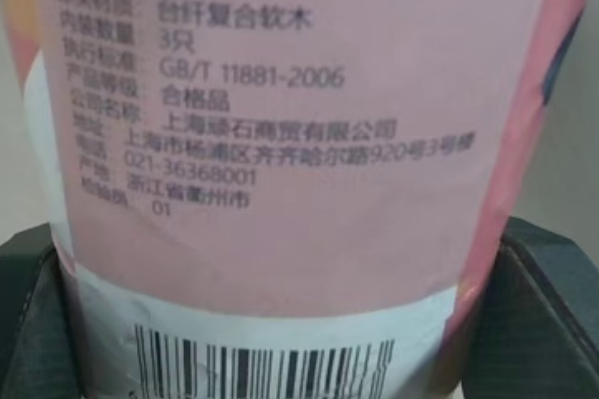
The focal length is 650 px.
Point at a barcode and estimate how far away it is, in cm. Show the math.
Pixel: (253, 384)
Opposite edges: (140, 371), (383, 385)
Apparent span = √((383 - 140)² + (385 - 371)²) = 243 px
Actual span ≈ 2.5 cm
Distance from the camera = focal length × actual span / apparent span = 650 × 2.5 / 243 = 6.7 cm
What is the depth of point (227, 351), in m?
0.06
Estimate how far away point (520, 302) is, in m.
0.07
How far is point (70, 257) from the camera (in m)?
0.07
